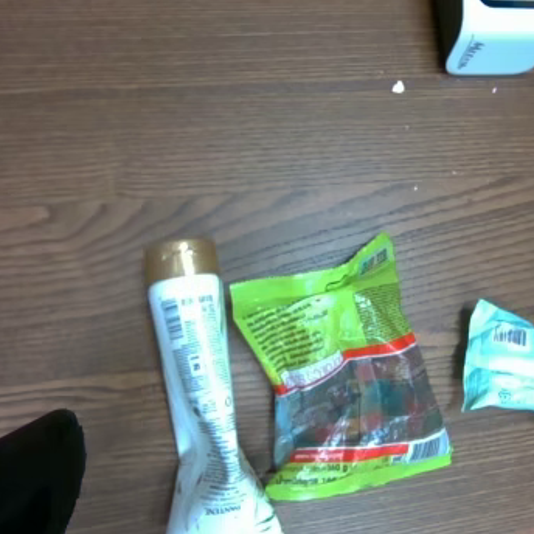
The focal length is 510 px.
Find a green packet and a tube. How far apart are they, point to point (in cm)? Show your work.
Green packet: pixel (362, 436), depth ≈ 34.4 cm
Tube: pixel (221, 506), depth ≈ 30.0 cm
Offset across the image ≈ 9.0 cm
Depth offset = 34.4 - 30.0 = 4.4 cm
Straight-line distance = sqrt(offset across the image^2 + depth offset^2) = sqrt(9.0^2 + 4.4^2) = 10.0 cm
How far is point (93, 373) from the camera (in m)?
0.345
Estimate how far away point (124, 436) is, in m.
0.342
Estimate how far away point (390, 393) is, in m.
0.353
